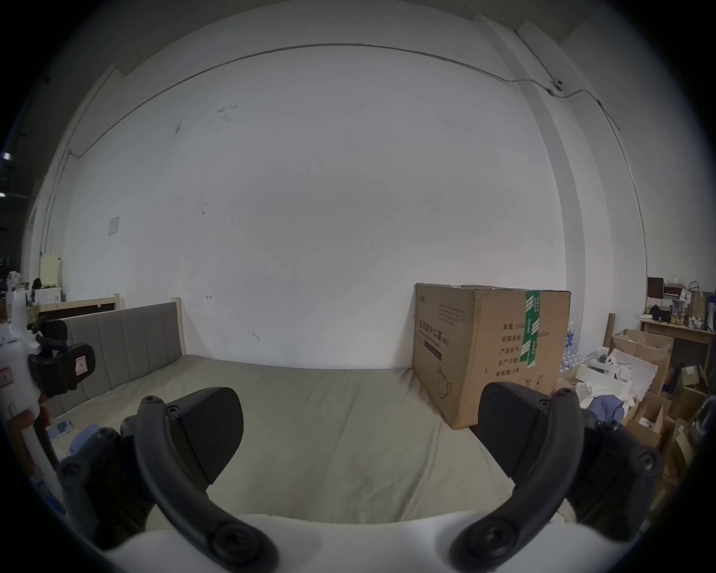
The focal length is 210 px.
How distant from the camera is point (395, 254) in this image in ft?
3.839

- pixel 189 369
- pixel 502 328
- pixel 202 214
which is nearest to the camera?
pixel 502 328

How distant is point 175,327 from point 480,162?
234.2cm

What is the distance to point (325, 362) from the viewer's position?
3.834 ft

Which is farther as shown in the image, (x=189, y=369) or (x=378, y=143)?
(x=378, y=143)

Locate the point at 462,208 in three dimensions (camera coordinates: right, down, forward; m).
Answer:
(0.662, -0.492, 1.173)

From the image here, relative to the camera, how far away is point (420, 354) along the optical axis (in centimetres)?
103.8

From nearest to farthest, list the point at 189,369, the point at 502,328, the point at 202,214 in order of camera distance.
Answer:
the point at 502,328 → the point at 189,369 → the point at 202,214

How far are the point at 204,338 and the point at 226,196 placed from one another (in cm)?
93.0

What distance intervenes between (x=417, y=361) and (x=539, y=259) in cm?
122.6

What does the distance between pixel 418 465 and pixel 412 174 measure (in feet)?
4.575

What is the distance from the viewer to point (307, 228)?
114.3 cm

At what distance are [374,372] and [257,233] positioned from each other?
1036mm

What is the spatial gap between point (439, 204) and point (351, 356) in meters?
1.044

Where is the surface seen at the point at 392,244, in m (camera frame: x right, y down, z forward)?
(0.196, -0.241, 1.167)

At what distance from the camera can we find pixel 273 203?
44.36 inches

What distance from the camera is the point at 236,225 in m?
1.119

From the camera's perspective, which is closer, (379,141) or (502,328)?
(502,328)

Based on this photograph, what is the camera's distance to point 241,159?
43.37 inches

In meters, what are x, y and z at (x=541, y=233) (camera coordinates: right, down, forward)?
(1.420, -0.415, 1.204)

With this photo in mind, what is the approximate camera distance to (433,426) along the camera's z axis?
0.617 m

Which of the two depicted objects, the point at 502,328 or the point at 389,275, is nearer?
the point at 502,328

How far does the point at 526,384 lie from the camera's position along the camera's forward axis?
58.1 cm
